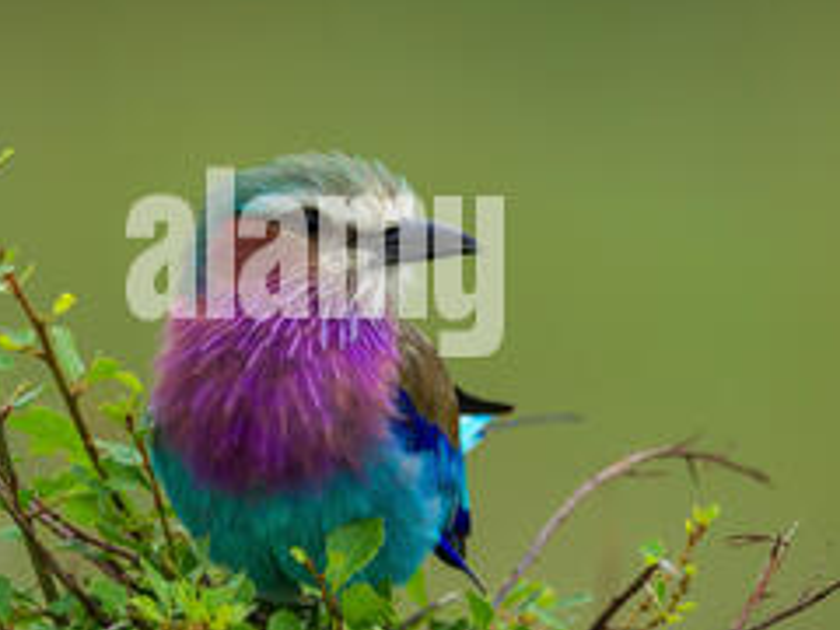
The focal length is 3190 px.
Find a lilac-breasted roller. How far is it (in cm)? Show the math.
Location: (313, 379)
Edge pixels: (295, 593), (302, 155)
Size in pixels = sqrt((302 - 295)^2 + (593 - 155)^2) = 438 px
True size: about 16.2 cm
Distance from the camera = focal length * true size / size in pixels = 3190 * 16.2 / 438 = 118.0 cm
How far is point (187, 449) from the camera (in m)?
1.164
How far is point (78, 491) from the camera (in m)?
1.109
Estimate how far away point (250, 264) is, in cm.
118.7
